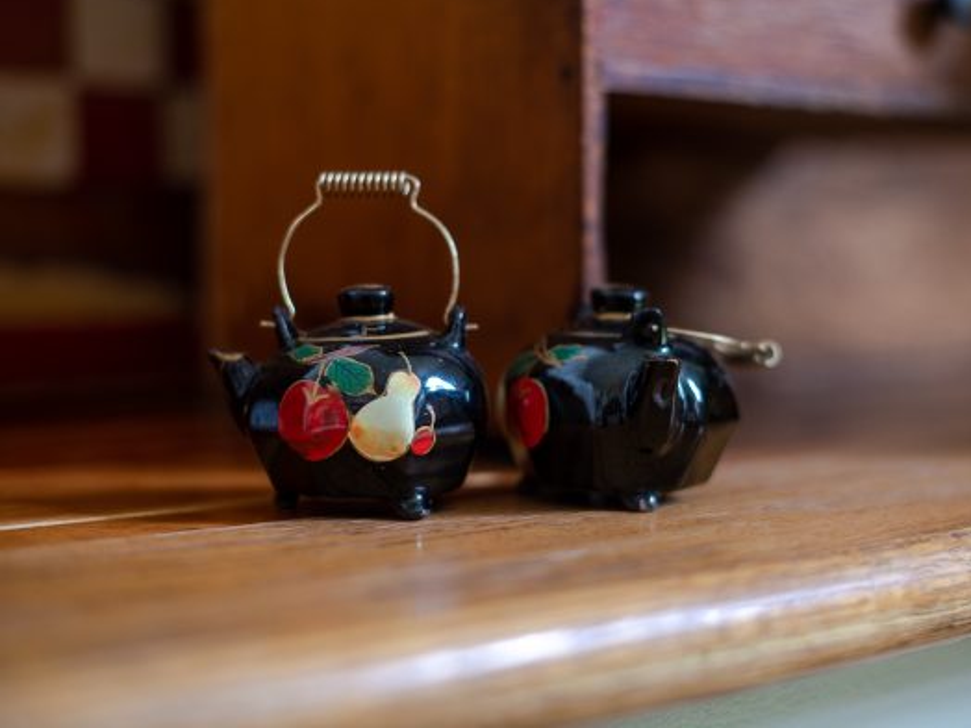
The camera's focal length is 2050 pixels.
The direct distance between the curved wire handle seen at [365, 191] and the miniature black teapot seen at [362, 388] works out to 5 cm.
The distance from the camera to the surface at [267, 384] is 43 cm.
Between the surface at [267, 384] and the surface at [658, 464], the distance is 8 cm.
Seen from the camera, the miniature black teapot seen at [362, 388] lies at a depth of 42 cm.
The distance from the surface at [284, 456] to the surface at [673, 376] is 8 cm.
Measured from the camera, the curved wire handle seen at [365, 191] is 45 cm away.
The surface at [284, 456] appears at a camera distance of 43 cm.
